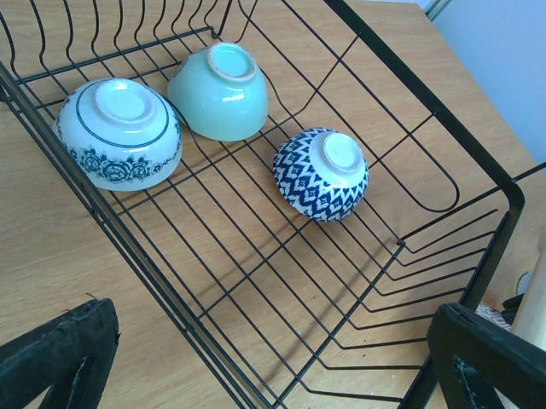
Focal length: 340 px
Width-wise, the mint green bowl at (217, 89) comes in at 3.8 inches.
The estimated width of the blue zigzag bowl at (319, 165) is 3.8 inches.
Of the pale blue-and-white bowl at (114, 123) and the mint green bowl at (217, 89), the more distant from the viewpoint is the mint green bowl.
